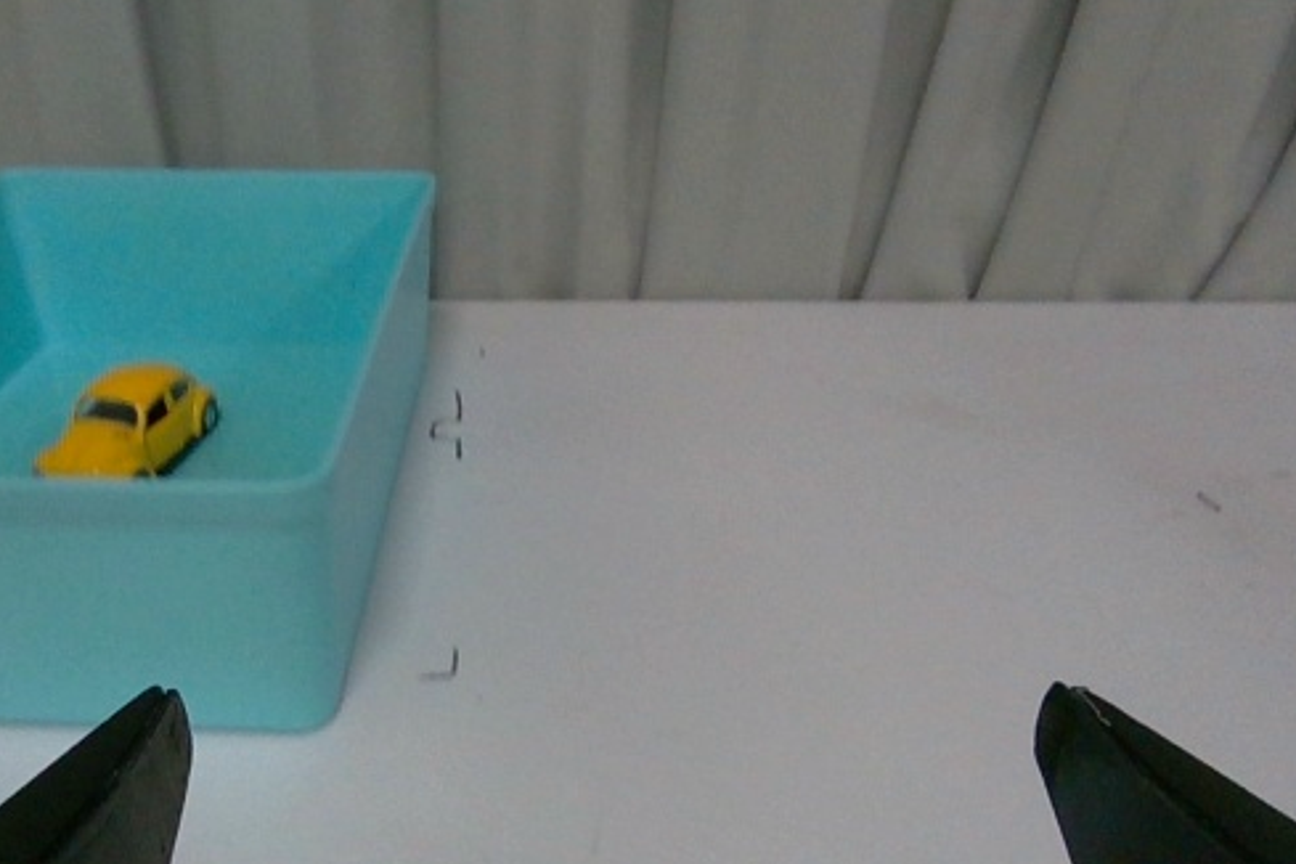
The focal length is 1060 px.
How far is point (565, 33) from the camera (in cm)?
55.0
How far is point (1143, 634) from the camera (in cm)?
42.4
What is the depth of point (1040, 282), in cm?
63.1
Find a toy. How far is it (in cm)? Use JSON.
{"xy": [141, 417], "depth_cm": 46.9}
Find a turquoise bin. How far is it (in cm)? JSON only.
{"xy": [54, 274], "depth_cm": 59.4}
